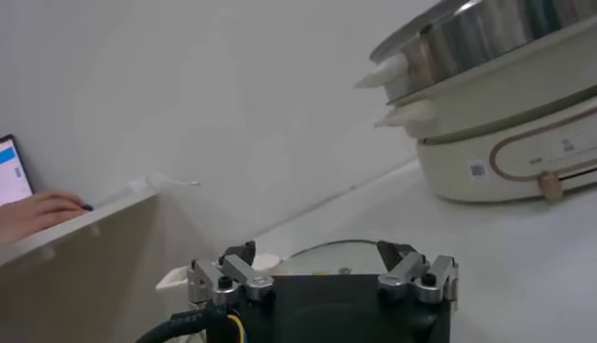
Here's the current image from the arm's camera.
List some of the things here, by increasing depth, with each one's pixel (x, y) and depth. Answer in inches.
white electric cooking pot: [496, 97], 11.7 in
laptop: [15, 185], 30.2 in

